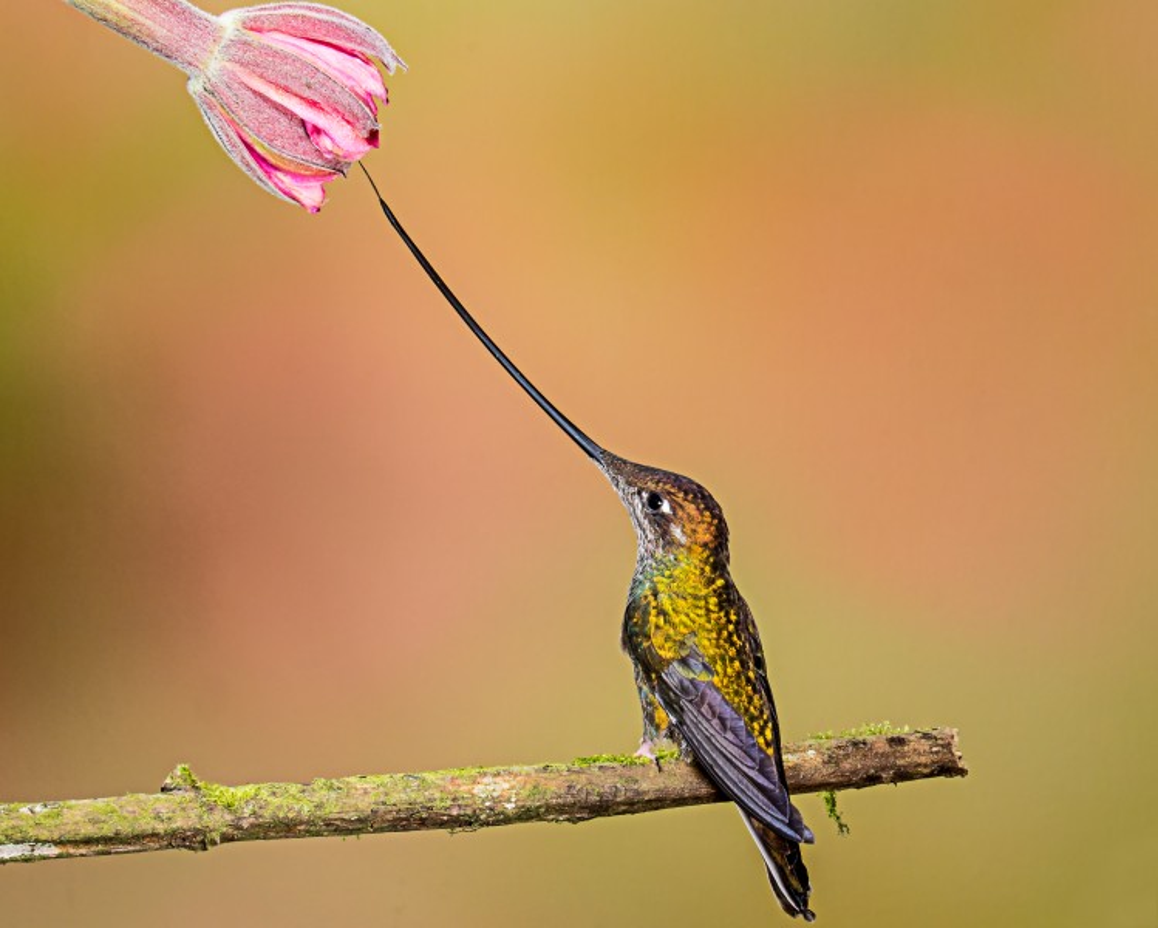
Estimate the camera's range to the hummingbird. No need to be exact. 54 centimetres or so.
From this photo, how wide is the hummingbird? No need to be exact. It measures about 3 centimetres.
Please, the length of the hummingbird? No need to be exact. Approximately 23 centimetres.
